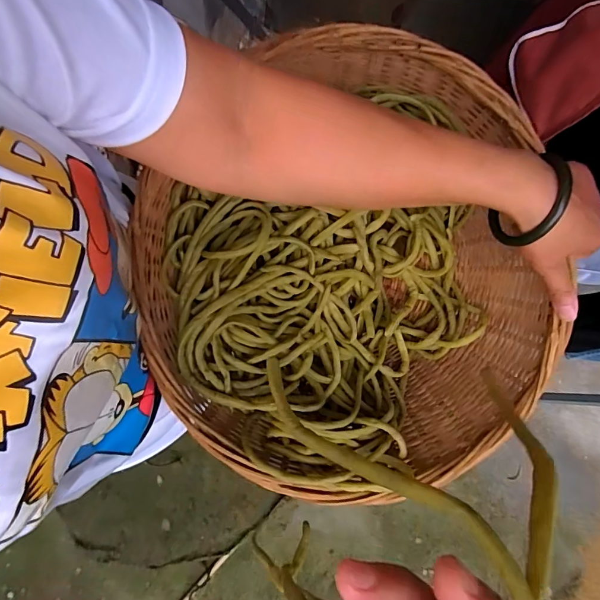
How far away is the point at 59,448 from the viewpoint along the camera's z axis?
214mm

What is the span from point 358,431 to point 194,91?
0.321 meters

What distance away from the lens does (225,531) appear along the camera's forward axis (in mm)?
1263

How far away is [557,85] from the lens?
0.491 m

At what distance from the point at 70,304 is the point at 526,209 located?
0.294 m

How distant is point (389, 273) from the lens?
0.456 metres

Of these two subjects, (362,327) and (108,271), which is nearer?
(108,271)

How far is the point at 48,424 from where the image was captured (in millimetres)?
205

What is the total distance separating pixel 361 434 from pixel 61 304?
29.6cm

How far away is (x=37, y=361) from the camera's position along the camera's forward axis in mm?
195

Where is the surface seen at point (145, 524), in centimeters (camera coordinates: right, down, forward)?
(-46.4, 67.6, 124.7)

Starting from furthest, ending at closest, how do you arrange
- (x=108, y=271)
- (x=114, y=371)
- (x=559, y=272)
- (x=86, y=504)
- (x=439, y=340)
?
(x=86, y=504) → (x=439, y=340) → (x=559, y=272) → (x=114, y=371) → (x=108, y=271)

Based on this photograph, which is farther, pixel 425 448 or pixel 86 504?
pixel 86 504

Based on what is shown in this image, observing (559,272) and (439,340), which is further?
(439,340)

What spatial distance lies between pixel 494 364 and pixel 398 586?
1.108 ft

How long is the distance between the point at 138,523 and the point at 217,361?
44.29 inches

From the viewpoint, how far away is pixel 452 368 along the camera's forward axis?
451 millimetres

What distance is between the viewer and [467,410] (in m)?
0.418

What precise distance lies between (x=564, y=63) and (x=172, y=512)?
1423 mm

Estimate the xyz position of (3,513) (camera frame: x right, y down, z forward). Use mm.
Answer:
(-133, 96, 187)

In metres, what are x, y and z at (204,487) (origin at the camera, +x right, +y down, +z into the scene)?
(-0.303, 0.598, 1.311)

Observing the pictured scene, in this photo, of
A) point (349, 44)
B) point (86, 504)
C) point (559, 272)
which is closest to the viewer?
point (559, 272)

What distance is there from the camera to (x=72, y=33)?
170mm
